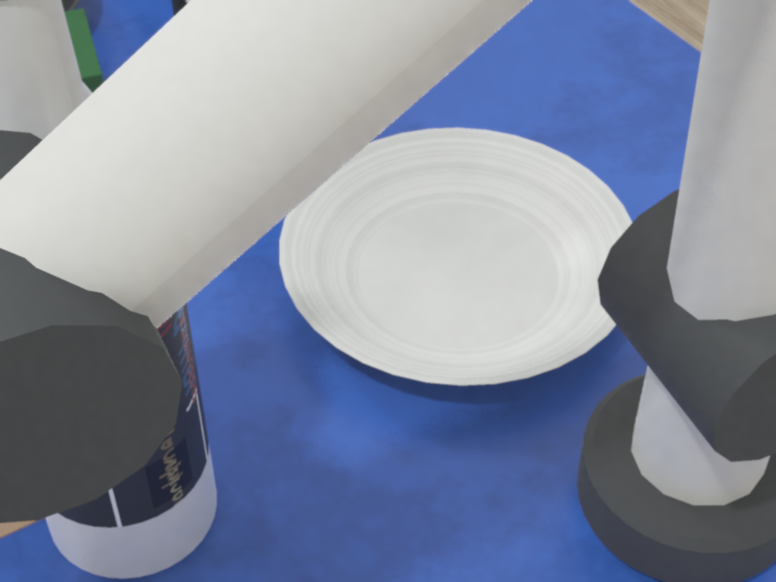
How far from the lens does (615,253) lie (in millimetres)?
535

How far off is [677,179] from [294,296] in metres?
0.239

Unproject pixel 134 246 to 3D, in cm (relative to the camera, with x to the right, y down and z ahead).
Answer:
(-6.4, -1.1, 34.5)

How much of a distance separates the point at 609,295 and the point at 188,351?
0.168 metres

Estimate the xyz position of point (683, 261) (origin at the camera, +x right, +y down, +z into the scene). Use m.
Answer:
(0.107, -0.011, 0.493)

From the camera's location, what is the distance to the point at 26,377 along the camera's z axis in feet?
1.119

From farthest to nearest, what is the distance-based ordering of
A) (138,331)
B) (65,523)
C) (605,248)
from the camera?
(605,248) → (65,523) → (138,331)

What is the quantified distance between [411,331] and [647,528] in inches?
6.67

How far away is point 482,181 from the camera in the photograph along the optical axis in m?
0.753

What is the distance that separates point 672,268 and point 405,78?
0.204 m

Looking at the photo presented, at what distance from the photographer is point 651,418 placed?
564 mm

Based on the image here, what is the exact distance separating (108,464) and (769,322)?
0.243 metres

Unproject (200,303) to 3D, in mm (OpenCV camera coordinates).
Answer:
(-97, 6, 704)

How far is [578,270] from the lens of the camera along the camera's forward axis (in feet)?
2.325

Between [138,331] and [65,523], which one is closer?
[138,331]

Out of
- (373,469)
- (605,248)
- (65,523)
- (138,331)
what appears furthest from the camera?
(605,248)

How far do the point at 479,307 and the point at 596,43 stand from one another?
0.798 ft

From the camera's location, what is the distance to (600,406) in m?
0.615

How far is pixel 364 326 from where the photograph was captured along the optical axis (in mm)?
681

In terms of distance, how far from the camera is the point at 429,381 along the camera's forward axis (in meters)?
0.637

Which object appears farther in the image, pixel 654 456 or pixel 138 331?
pixel 654 456

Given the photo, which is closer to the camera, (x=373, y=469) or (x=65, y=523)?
(x=65, y=523)

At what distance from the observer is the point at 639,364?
0.676 meters
